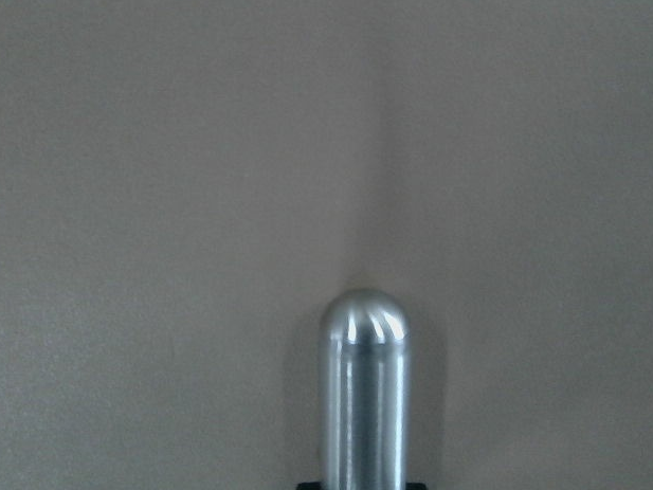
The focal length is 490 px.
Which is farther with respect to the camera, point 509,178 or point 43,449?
point 43,449

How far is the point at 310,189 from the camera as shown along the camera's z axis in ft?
0.424

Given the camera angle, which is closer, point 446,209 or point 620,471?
point 446,209

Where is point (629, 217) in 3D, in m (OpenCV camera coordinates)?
(0.082, -0.007, 0.133)

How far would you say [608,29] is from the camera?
118 mm

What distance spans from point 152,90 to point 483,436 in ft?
0.454

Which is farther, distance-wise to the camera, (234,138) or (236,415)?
(236,415)

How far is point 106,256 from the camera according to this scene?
0.134m

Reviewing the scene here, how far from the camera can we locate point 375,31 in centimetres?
11.8

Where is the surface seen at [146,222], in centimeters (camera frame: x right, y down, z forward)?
(-4.8, -0.6, 13.1)

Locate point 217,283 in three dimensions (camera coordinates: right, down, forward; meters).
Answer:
(-0.030, 0.011, 0.137)

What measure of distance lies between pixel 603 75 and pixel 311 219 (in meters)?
0.081

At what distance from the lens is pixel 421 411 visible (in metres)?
0.150

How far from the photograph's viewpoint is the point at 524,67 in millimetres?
121

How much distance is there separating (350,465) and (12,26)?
0.144m

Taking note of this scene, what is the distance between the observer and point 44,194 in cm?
12.9

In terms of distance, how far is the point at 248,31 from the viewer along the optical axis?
4.62 inches

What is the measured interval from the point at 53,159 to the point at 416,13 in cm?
9.7

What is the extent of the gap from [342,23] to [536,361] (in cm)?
10.9

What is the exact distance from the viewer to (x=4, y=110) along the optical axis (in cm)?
12.2

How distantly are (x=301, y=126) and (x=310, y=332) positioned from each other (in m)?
0.058
